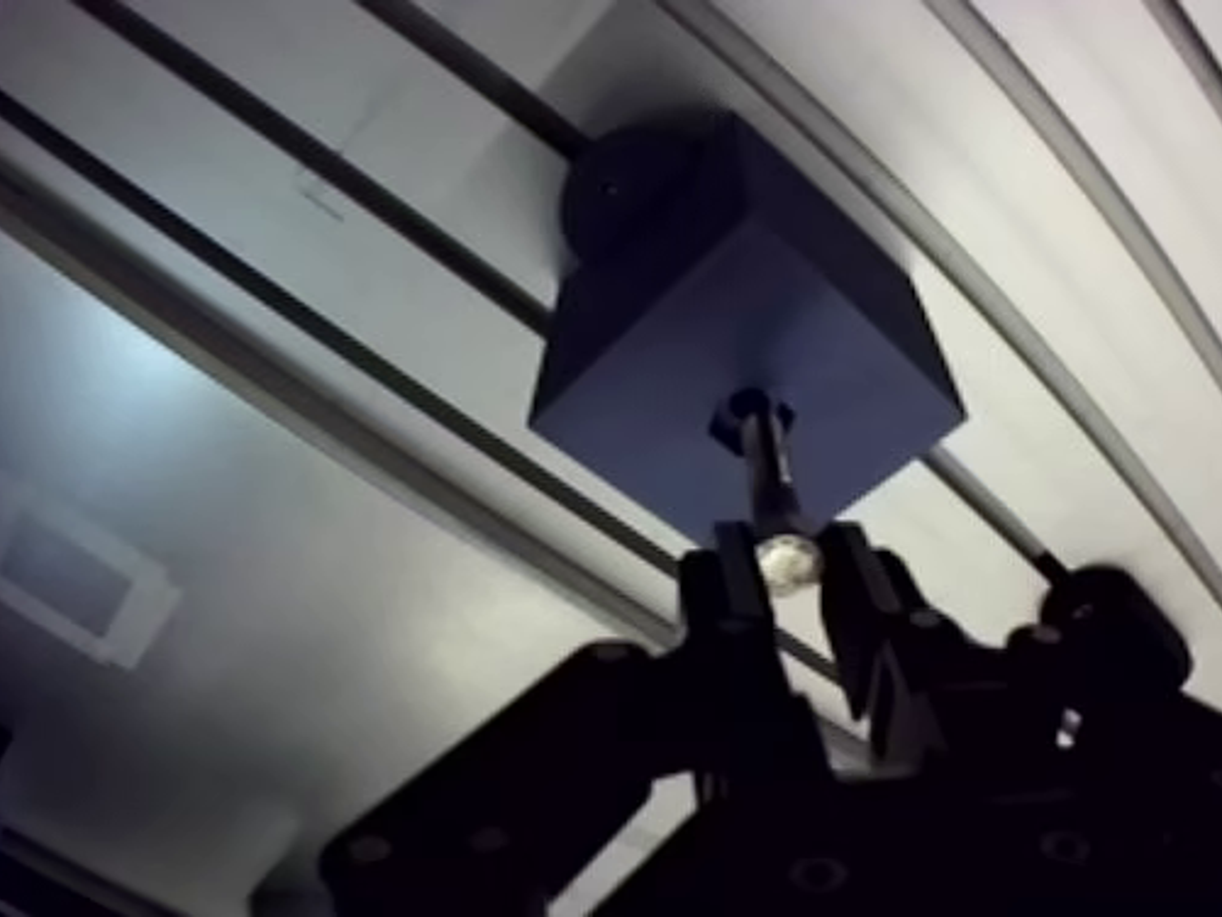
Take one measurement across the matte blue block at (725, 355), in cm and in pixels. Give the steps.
Actual span ≈ 11.0 cm
Edge pixels: (562, 205), (868, 487)
Span in the image = √((868 − 562)² + (487 − 205)²) = 416 px
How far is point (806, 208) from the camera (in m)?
0.220
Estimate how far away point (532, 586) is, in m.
0.339
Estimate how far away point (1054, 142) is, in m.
0.241
